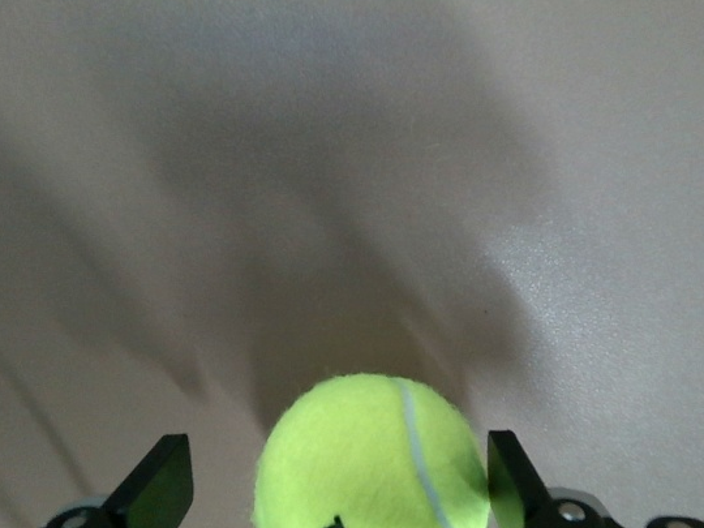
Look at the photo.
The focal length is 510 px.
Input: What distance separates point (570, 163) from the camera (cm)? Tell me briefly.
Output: 15.2 centimeters.
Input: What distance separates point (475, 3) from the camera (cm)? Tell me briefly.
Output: 15.0 centimeters.
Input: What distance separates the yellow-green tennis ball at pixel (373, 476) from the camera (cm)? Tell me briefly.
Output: 12.1 centimeters.
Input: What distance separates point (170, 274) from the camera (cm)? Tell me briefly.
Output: 17.7 centimeters.
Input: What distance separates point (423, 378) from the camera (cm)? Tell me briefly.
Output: 16.8 centimeters.
